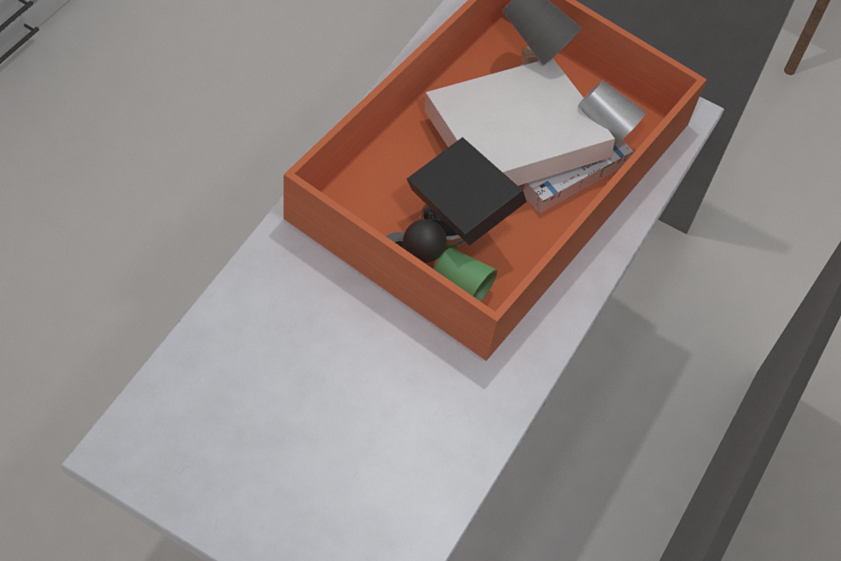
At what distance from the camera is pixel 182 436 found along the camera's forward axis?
1930 millimetres

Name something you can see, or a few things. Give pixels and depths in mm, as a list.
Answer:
- cup (466, 273): 2031 mm

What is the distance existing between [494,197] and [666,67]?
17.15 inches

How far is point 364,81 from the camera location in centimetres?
321.4

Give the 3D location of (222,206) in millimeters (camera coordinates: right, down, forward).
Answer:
(-441, -164, 2989)

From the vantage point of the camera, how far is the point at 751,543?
8.777 feet

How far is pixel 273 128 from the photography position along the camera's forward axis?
10.222 ft

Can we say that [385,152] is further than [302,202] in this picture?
Yes

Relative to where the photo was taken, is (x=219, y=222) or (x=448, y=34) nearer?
(x=448, y=34)

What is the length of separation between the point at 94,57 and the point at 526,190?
4.671 ft

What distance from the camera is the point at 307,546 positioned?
1.859 m

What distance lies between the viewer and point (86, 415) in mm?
2696

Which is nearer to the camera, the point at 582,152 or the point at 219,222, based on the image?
the point at 582,152

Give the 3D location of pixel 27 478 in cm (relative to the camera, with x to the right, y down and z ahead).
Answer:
(-76.3, 38.4, 261.5)

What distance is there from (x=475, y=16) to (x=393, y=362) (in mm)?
652

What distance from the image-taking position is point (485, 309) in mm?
1944

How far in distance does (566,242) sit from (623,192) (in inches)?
8.08

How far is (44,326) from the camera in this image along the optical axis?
2793mm
